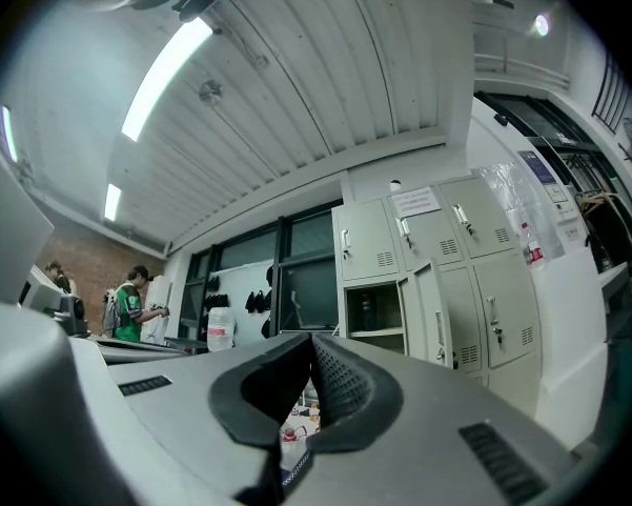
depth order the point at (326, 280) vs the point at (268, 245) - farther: the point at (268, 245)
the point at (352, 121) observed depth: 1.44 metres
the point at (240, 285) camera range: 2.32 metres
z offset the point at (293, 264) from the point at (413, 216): 1.20 metres
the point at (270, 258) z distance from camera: 2.29 metres
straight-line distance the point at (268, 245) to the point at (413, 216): 2.08 metres
